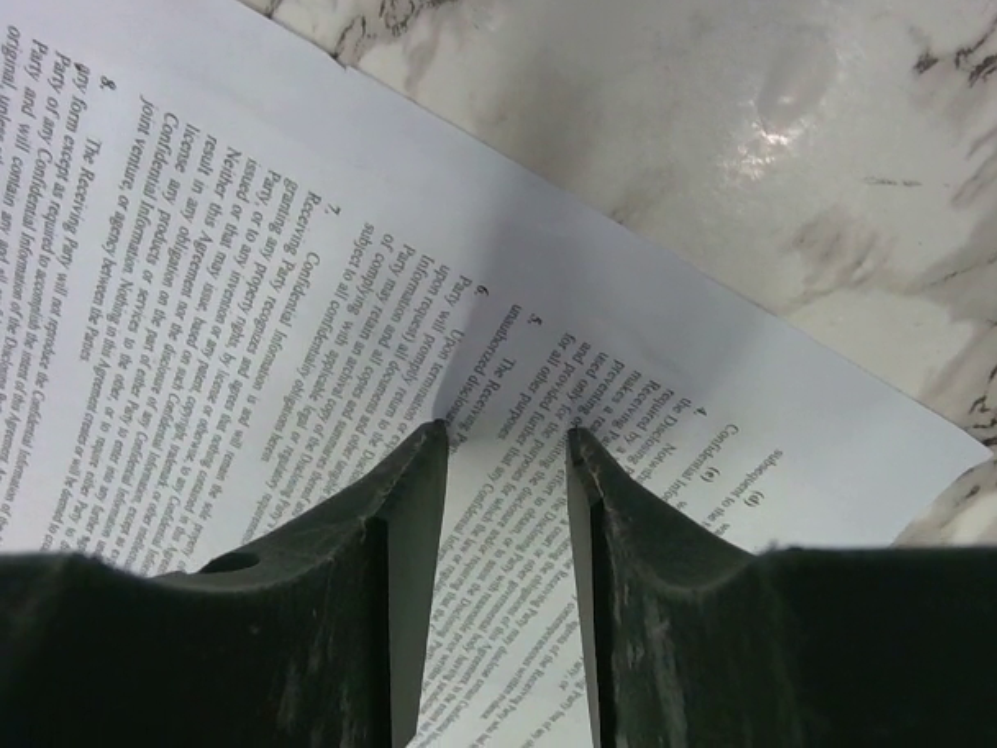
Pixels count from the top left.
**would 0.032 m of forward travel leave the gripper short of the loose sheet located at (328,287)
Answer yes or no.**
no

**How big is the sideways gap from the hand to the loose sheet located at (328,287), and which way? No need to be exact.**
left by 0.04 m

